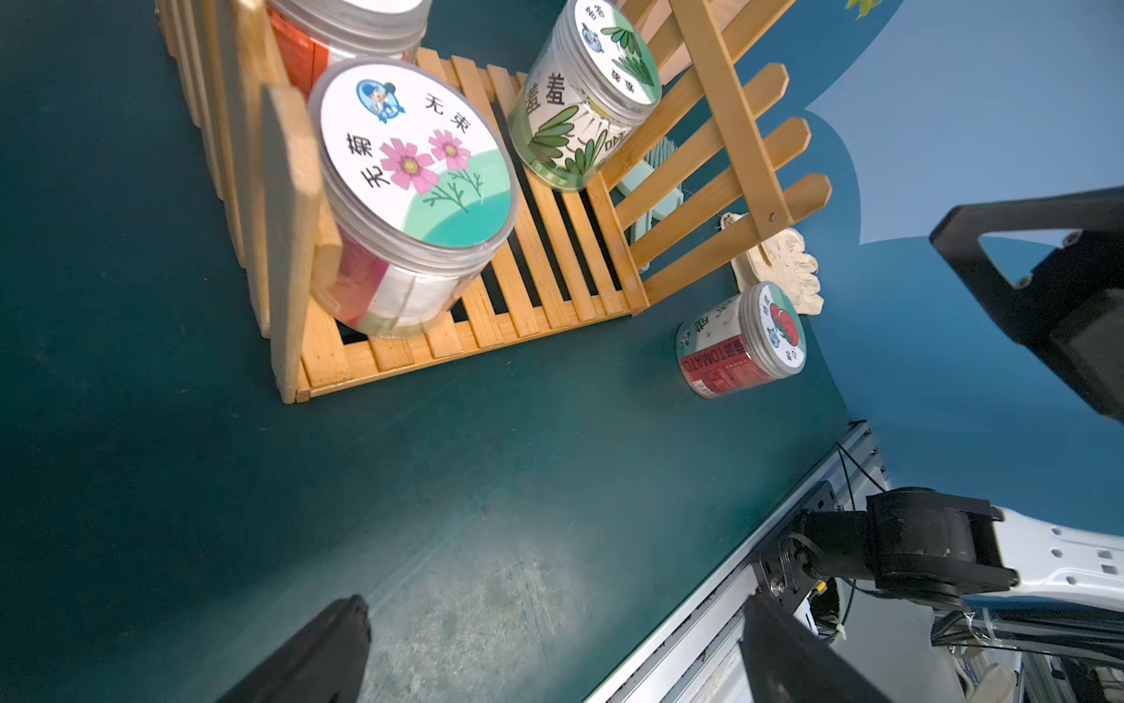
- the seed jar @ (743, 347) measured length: 0.114 metres
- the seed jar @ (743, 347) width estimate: 0.077 metres
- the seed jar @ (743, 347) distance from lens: 0.341 metres
